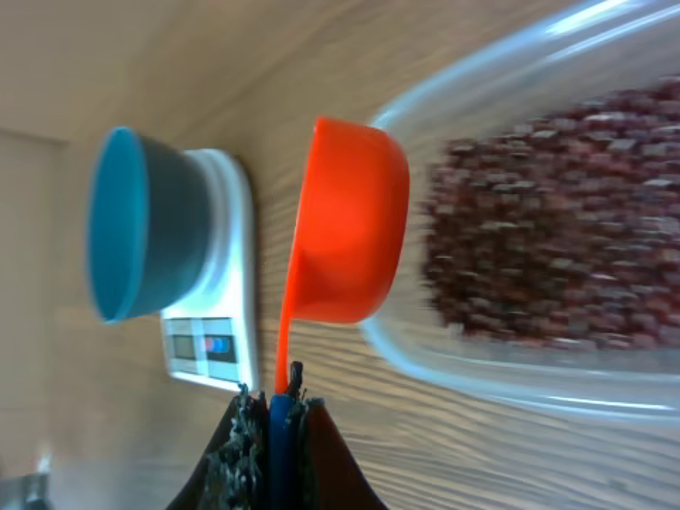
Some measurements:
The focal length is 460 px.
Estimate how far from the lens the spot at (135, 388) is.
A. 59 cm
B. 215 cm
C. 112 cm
A. 59 cm
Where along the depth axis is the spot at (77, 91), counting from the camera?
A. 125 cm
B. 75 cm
B. 75 cm
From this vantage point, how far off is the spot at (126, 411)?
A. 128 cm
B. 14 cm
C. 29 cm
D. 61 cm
D. 61 cm
